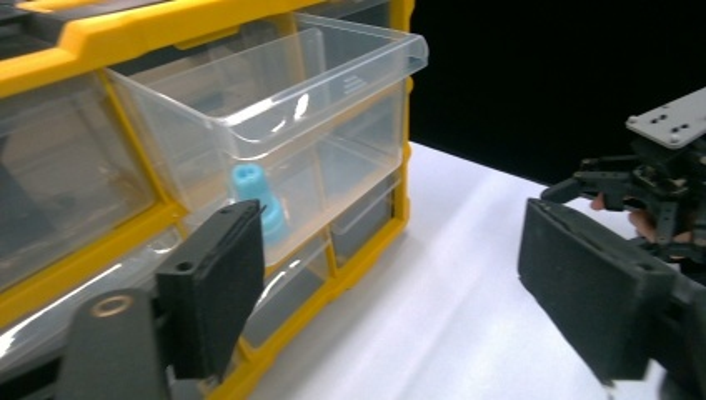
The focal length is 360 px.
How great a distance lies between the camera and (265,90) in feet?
0.69

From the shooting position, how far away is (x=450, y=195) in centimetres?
53.7

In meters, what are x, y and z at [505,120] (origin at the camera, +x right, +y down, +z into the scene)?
(0.532, -0.279, 1.266)

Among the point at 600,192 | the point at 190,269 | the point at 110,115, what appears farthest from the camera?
the point at 600,192

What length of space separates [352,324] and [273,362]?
0.287ft

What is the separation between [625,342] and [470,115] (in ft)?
4.49

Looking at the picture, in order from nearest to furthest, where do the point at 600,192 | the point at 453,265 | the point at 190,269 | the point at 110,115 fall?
the point at 190,269 → the point at 110,115 → the point at 600,192 → the point at 453,265

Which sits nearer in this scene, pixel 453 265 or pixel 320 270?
pixel 320 270

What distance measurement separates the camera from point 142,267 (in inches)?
8.34

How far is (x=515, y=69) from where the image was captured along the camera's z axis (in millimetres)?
1148

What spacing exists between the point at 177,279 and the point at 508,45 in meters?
1.28

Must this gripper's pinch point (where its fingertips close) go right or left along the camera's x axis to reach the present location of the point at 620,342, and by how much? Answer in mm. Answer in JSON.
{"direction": "right", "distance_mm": 41}

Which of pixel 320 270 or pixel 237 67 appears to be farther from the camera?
pixel 320 270

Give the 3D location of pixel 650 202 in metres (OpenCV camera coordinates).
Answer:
(0.268, 0.002, 0.324)

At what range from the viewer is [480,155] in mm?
1405

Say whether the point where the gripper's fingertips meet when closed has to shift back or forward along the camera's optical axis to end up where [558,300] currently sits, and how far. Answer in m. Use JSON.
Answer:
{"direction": "back", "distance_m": 0.028}

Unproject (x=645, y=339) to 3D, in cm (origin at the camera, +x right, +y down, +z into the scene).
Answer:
(5.5, 2.6, 6.8)

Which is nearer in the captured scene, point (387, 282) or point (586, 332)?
point (586, 332)

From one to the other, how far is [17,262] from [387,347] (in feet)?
0.97

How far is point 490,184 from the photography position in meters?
0.55

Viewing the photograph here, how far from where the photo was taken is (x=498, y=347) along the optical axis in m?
0.35

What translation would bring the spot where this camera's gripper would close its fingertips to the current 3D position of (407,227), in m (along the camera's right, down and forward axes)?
(0.063, 0.030, 0.379)

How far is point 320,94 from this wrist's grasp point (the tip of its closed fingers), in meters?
0.06

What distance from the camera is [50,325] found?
182 millimetres

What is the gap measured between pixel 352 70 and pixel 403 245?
0.34 metres

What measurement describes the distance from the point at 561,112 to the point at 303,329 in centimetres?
110.9

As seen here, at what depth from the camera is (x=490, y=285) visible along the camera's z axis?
0.41 metres
